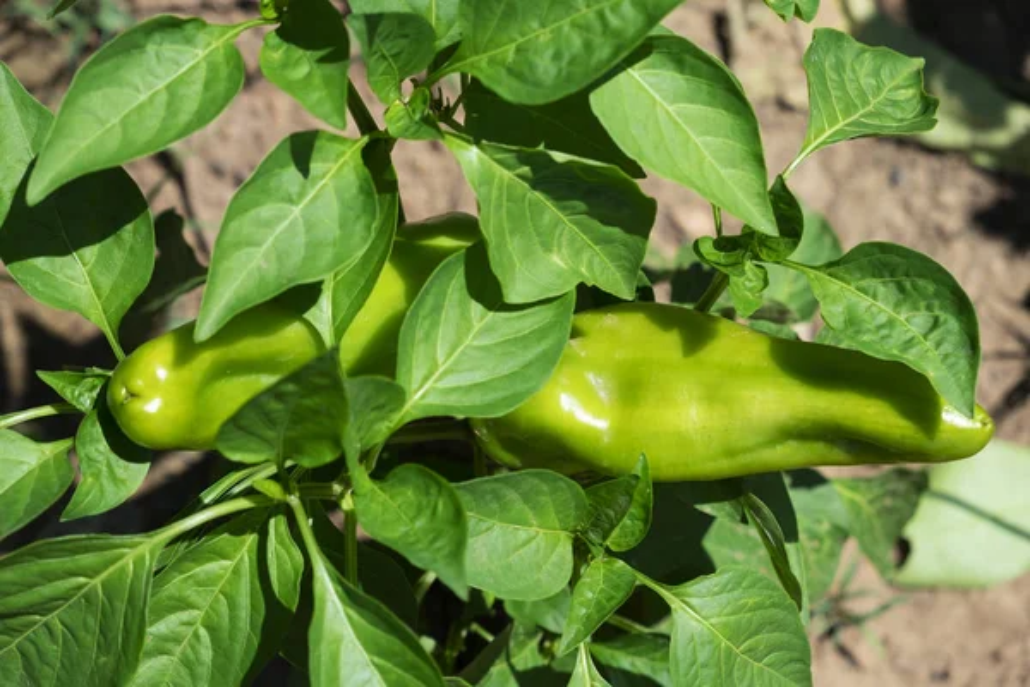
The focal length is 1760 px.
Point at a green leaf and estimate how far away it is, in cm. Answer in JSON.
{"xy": [139, 98], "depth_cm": 46.1}
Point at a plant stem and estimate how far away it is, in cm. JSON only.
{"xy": [212, 516], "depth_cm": 50.7}
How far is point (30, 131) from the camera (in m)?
0.521
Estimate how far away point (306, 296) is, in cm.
52.5
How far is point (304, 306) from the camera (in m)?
0.525
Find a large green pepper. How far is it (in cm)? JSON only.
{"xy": [720, 406], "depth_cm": 54.5}
